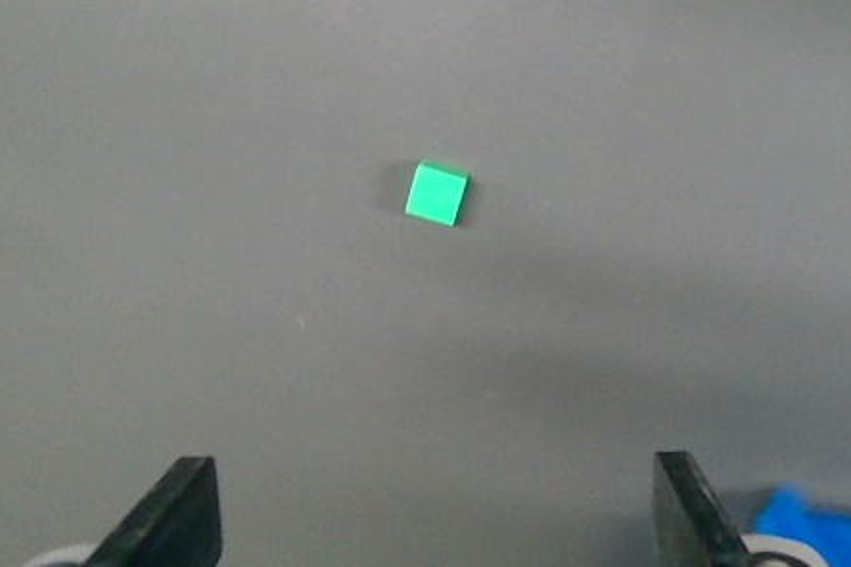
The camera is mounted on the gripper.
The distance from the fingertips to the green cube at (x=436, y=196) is 38.9 cm.
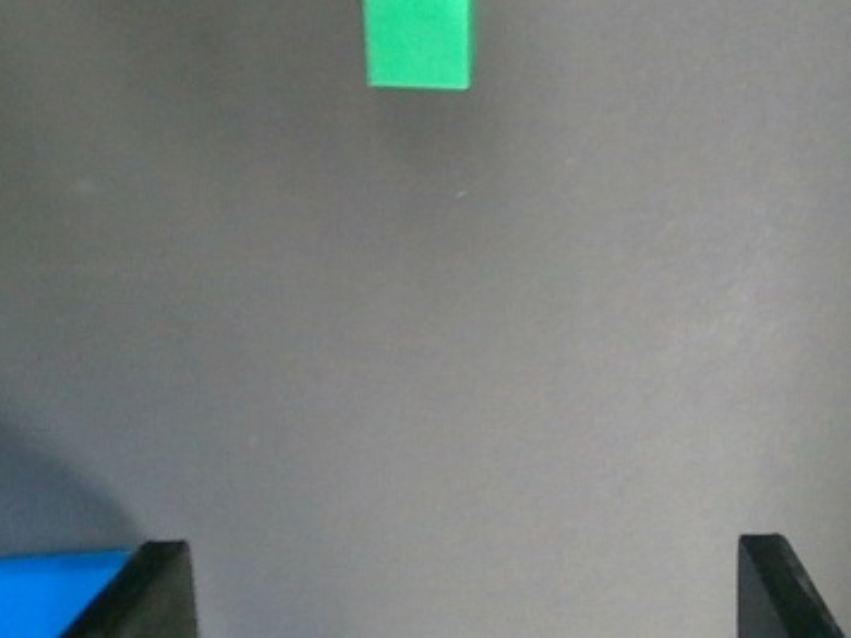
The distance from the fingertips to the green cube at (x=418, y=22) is 20.7 cm.
